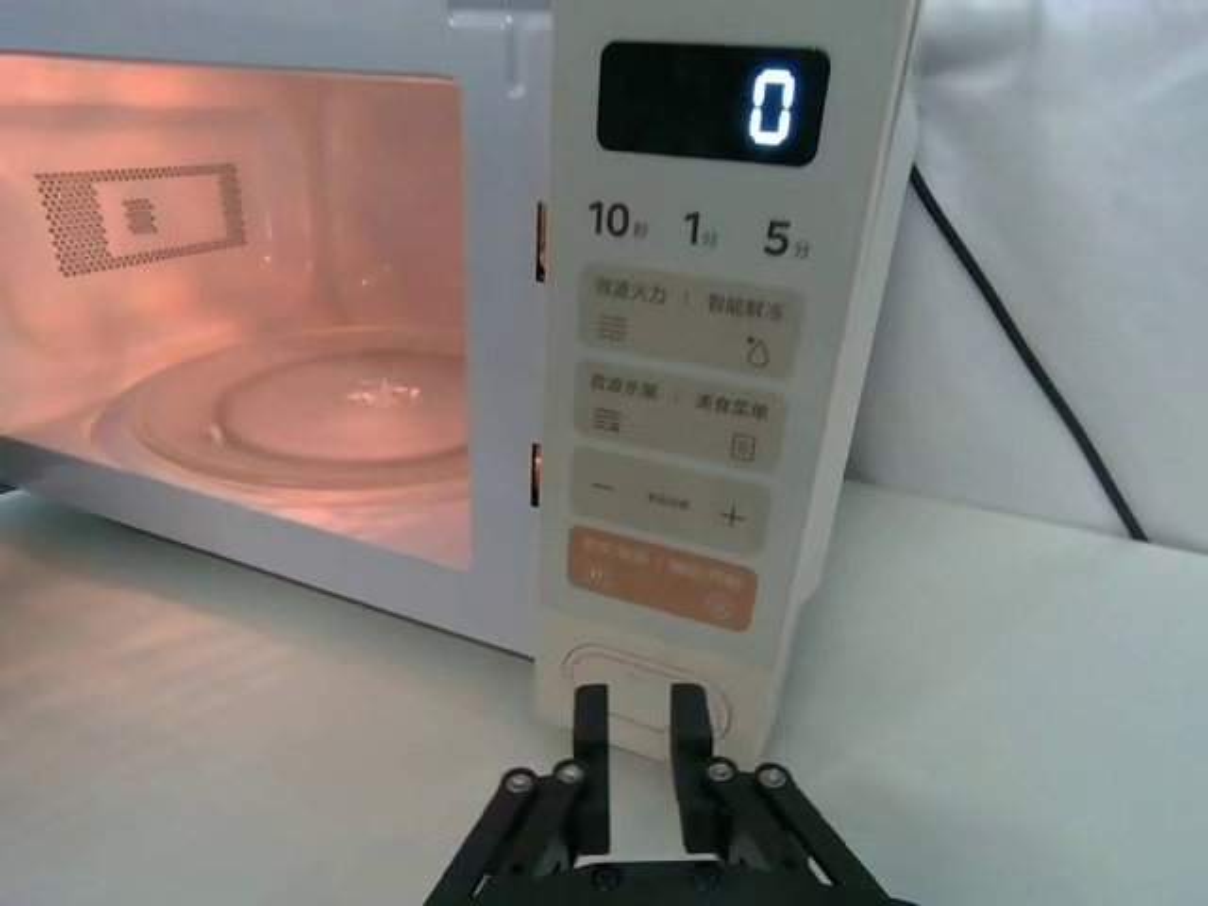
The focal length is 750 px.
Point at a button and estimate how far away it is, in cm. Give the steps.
Pixel: (655, 499)
Edge pixels: (572, 480), (765, 523)
Apparent size = √((765 - 572)² + (523 - 480)²) = 198 px
Physical size ≈ 5.8 cm
Distance from the camera = focal length × physical size / apparent size = 750 × 5.8 / 198 = 22.0 cm
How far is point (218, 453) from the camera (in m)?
0.36
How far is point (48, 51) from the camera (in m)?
0.24
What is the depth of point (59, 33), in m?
0.23
